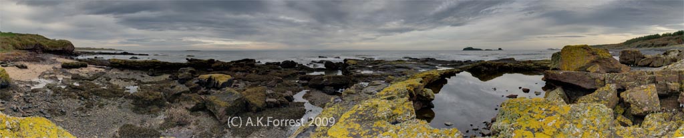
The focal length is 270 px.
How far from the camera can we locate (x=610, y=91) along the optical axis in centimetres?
767

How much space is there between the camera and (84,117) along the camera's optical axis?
12.4 metres

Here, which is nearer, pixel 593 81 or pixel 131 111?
pixel 593 81

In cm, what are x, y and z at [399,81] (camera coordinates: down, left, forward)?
(73, -344, 1611)

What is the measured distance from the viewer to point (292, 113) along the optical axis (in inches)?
553

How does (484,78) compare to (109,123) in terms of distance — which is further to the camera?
(484,78)

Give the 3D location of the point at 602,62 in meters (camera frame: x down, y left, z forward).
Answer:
(-0.31, -11.92, 12.20)

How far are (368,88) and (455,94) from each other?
6.93m

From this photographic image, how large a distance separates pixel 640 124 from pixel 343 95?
8.80m

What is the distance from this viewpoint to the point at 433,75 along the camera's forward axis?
21094 mm

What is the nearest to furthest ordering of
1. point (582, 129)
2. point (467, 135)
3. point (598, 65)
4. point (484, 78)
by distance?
1. point (582, 129)
2. point (467, 135)
3. point (598, 65)
4. point (484, 78)

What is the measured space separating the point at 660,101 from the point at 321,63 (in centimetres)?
5673

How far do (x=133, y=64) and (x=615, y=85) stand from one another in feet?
128

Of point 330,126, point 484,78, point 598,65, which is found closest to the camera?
point 330,126

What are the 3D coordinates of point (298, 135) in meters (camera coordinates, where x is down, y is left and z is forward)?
(1.75, 1.15, 7.05)

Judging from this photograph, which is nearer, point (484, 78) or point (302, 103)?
point (302, 103)

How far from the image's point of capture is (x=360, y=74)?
94.3ft

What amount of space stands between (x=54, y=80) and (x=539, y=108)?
27.4 metres

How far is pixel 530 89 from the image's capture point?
1781cm

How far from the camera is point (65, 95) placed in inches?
579

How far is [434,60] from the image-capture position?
59781 mm

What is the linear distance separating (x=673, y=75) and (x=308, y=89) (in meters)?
18.2

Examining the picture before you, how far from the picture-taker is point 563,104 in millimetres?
5660
